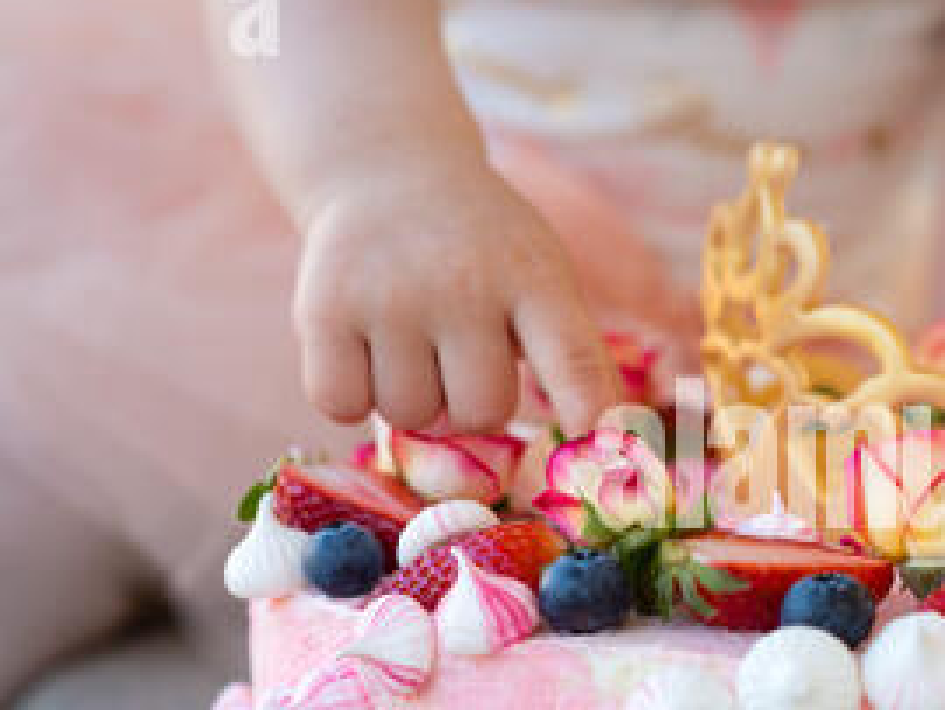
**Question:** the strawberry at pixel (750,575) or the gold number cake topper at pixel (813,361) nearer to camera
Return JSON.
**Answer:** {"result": "strawberry"}

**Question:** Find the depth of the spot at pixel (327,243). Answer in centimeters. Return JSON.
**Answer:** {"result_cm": 56.5}

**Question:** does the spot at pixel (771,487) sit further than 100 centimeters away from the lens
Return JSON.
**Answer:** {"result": false}

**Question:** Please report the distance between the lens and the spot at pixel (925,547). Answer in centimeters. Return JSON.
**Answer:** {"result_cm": 53.3}

